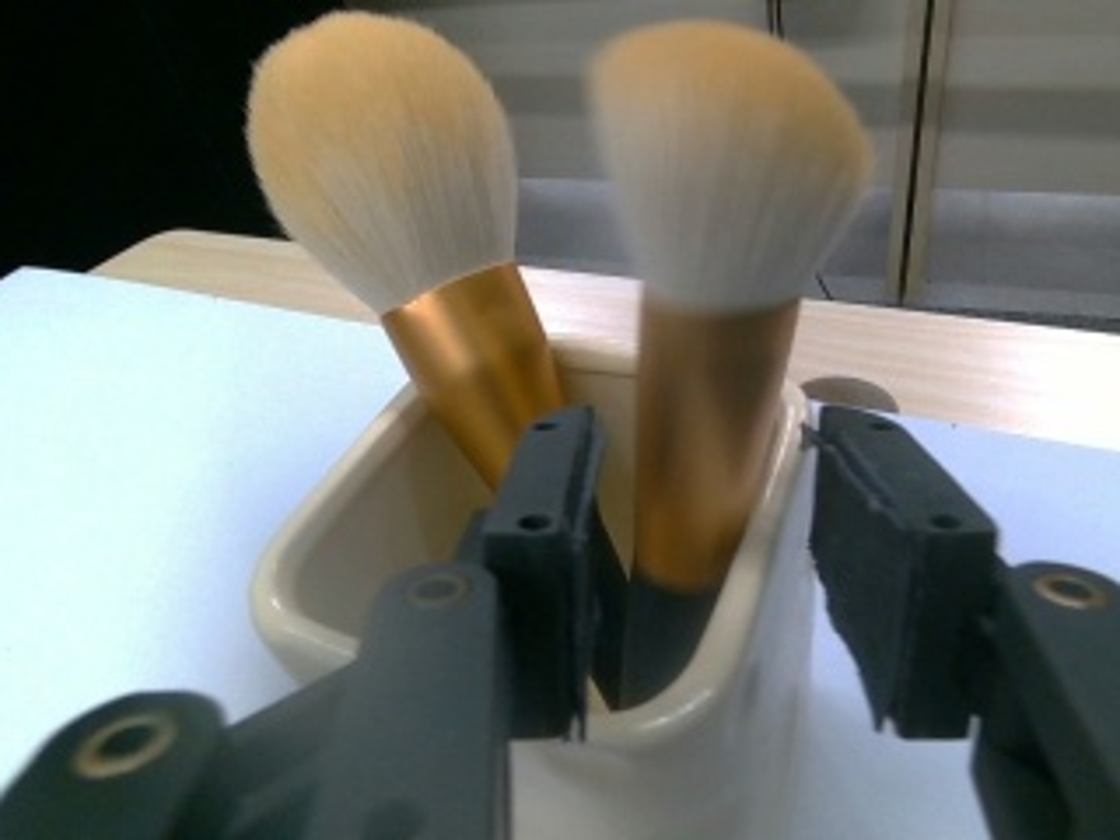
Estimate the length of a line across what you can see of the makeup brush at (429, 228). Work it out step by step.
Physical span ≈ 3.8 cm
Opposite edges: (354, 288), (513, 162)
Apparent span = √((513 − 354)² + (288 − 162)²) = 203 px
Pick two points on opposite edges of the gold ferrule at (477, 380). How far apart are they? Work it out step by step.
Physical span ≈ 2.6 cm
Opposite edges: (428, 405), (546, 346)
Apparent span = √((546 − 428)² + (405 − 346)²) = 132 px
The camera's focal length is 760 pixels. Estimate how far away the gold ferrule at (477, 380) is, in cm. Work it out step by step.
Depth = focal length × physical span / apparent span = 760 × 2.6 / 132 = 15.0 cm
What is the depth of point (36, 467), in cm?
33.7
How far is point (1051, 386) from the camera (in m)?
0.320
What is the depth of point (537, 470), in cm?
8.8
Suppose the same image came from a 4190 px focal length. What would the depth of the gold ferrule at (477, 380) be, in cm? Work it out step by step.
Depth = focal length × physical span / apparent span = 4190 × 2.6 / 132 = 82.5 cm
